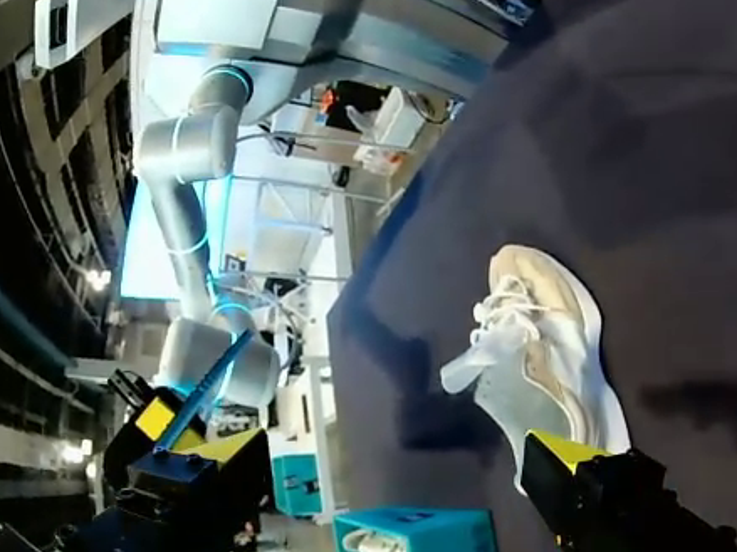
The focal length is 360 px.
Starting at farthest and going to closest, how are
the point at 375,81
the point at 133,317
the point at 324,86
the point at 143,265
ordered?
1. the point at 133,317
2. the point at 324,86
3. the point at 143,265
4. the point at 375,81

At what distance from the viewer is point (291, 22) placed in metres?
0.534

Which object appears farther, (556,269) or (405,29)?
(405,29)

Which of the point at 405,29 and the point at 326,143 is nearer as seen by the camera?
the point at 405,29

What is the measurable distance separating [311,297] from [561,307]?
3.843 meters

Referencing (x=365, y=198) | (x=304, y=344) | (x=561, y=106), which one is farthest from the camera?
(x=304, y=344)

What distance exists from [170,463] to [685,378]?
0.360 metres

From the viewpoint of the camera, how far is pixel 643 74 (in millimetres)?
255

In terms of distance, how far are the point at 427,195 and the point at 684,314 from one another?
1.712ft

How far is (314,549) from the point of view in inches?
150.89

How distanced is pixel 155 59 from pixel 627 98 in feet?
2.710

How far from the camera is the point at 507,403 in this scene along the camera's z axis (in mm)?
313

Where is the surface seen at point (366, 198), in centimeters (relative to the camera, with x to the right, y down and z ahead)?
(-2.0, -66.8, 302.7)

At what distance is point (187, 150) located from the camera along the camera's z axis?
50.2 cm

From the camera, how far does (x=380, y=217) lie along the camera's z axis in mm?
2840

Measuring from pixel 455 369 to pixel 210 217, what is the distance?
2.135 m

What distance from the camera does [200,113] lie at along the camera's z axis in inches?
20.79

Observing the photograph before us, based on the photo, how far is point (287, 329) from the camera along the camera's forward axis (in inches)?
171.03

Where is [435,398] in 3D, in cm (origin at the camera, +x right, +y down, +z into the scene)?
(11.5, 21.2, 58.1)

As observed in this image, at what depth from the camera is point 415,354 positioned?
66.0cm

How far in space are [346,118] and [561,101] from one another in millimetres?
2491

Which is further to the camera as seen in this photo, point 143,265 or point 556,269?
point 143,265

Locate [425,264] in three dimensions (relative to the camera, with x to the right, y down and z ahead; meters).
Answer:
(0.106, -0.022, 0.658)
